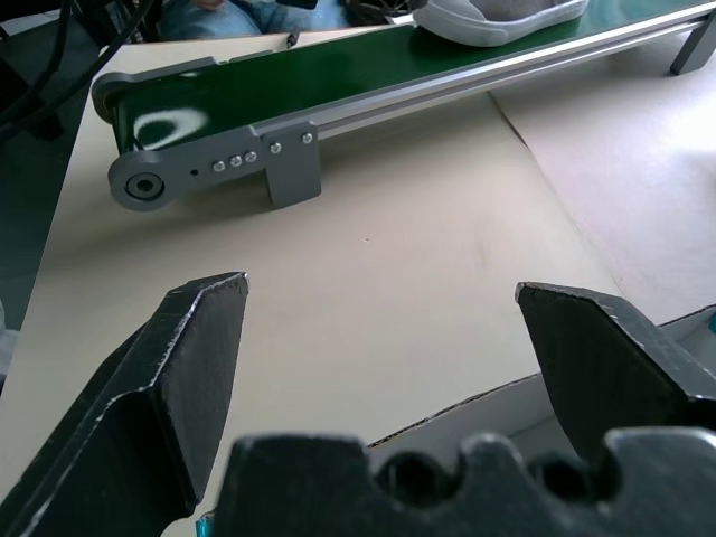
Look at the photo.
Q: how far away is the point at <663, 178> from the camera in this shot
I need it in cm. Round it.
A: Relative to the camera, the point at <663, 178> sits at a depth of 36 cm.
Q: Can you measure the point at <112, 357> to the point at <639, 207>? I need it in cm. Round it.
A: Measured in 3D, the distance from the point at <112, 357> to the point at <639, 207> is 38 cm.
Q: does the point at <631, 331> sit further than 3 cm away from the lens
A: yes
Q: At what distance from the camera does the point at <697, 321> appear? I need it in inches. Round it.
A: From the viewpoint of this photo, the point at <697, 321> is 7 in away.
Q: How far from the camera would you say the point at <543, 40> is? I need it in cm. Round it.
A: The point at <543, 40> appears at a camera distance of 34 cm.
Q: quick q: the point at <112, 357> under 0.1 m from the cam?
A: yes
